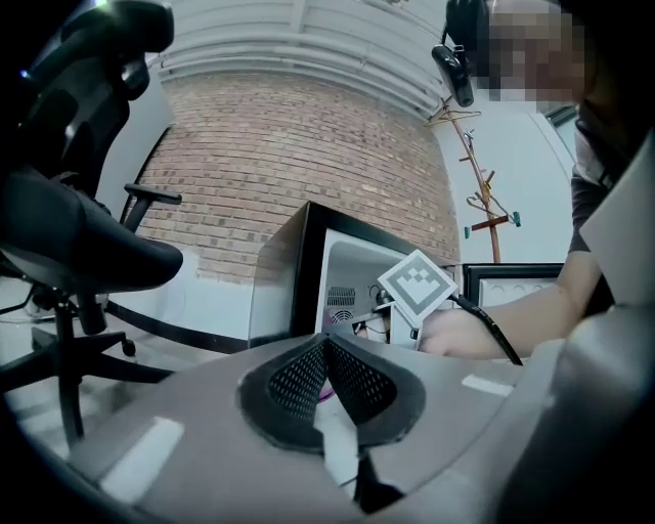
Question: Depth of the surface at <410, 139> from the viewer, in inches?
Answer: 47.7 inches.

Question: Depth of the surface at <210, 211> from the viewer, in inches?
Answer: 28.1 inches.

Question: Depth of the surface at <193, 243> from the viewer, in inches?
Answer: 26.5 inches.

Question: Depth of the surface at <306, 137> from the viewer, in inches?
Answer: 36.0 inches.

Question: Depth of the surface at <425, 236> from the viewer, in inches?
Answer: 41.6 inches.

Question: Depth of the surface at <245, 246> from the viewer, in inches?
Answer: 29.3 inches.

